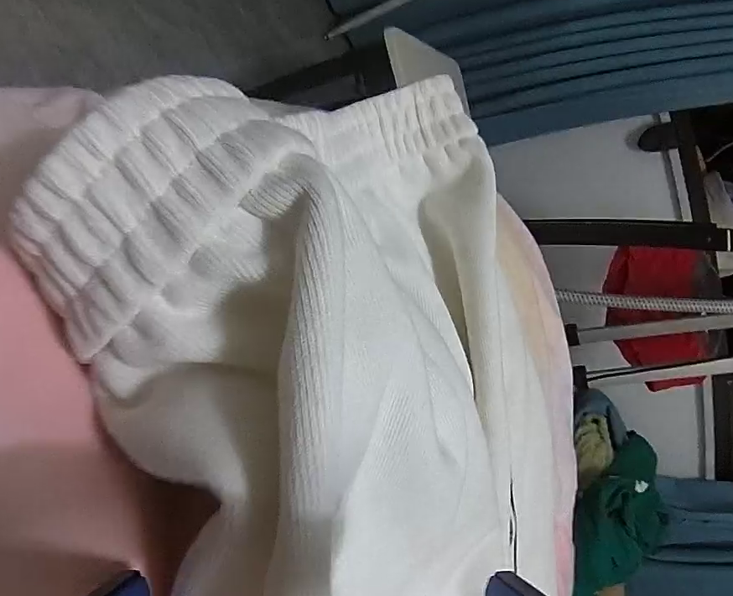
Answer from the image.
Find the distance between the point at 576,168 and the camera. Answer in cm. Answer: 179.4 centimeters
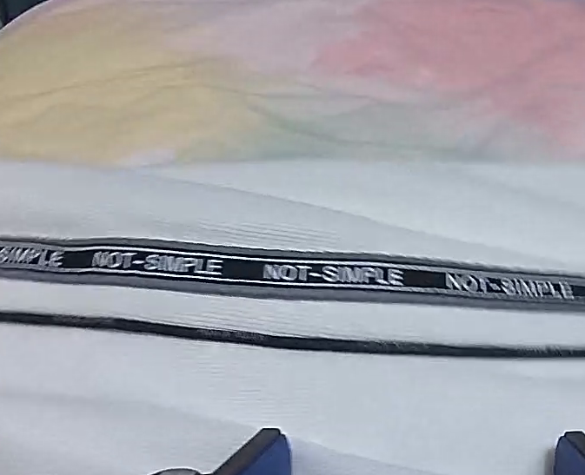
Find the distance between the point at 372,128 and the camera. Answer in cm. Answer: 34.9 centimeters
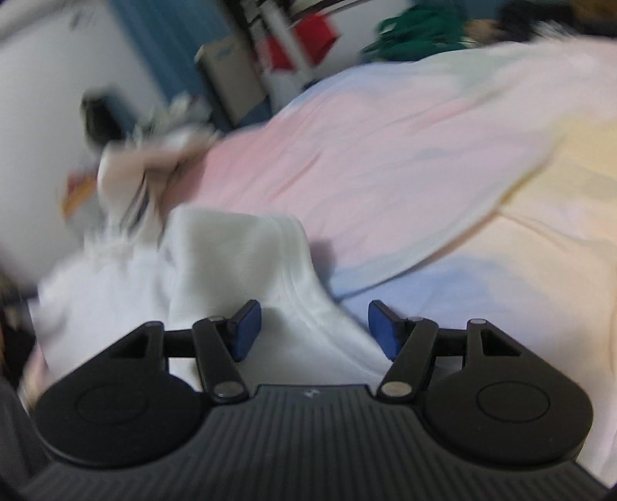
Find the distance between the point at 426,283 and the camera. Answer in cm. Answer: 17.2 centimeters
